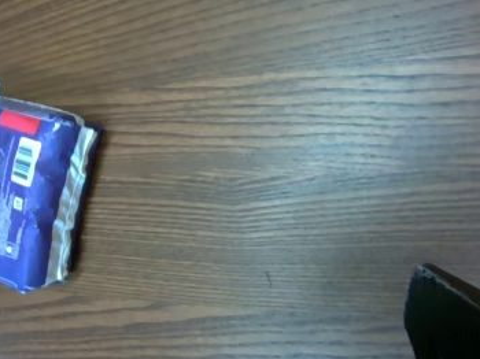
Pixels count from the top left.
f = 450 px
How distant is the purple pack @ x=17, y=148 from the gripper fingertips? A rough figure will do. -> 26 centimeters
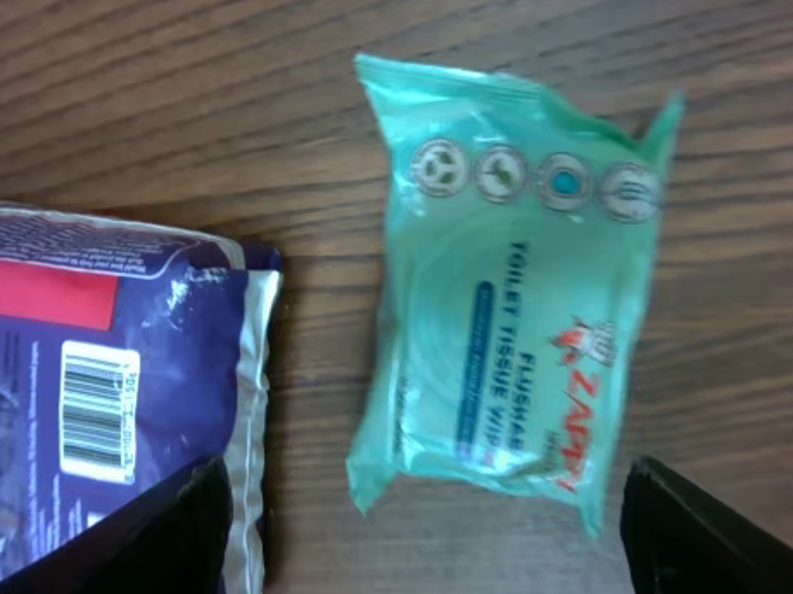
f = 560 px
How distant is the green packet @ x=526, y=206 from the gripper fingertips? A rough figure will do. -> 7 centimeters
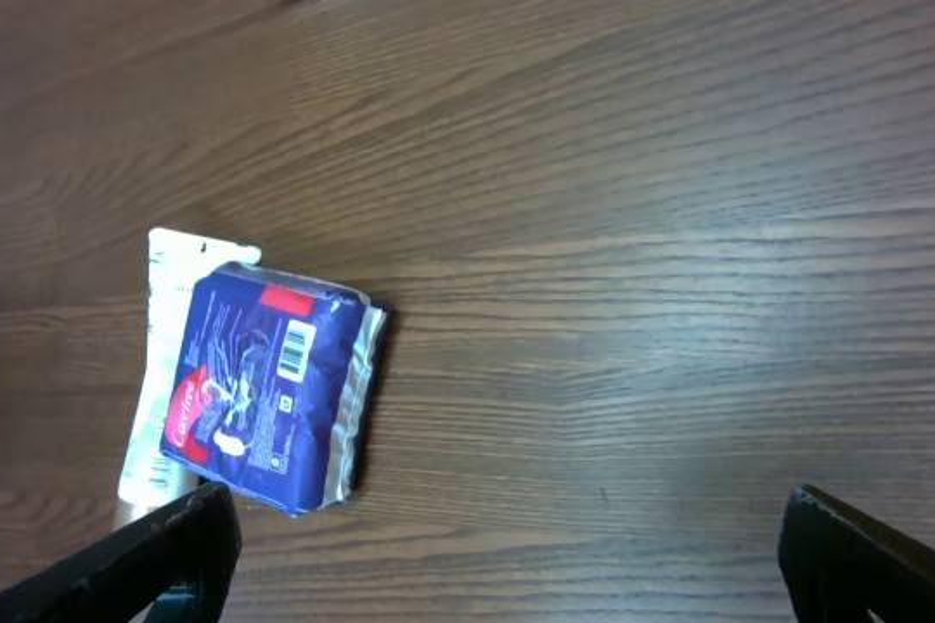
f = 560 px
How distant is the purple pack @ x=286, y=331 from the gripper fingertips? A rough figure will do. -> 26 centimeters
